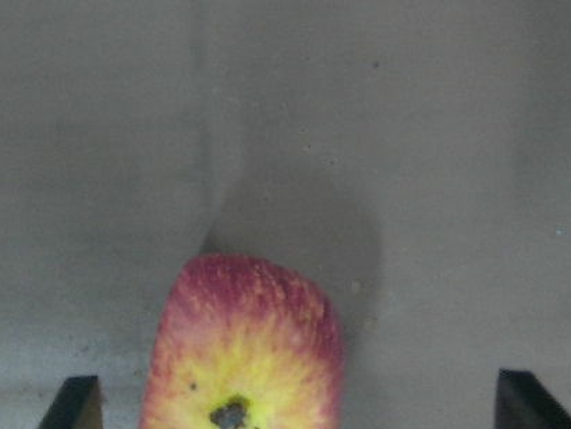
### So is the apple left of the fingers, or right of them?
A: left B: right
A

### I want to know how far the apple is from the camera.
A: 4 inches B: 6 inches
B

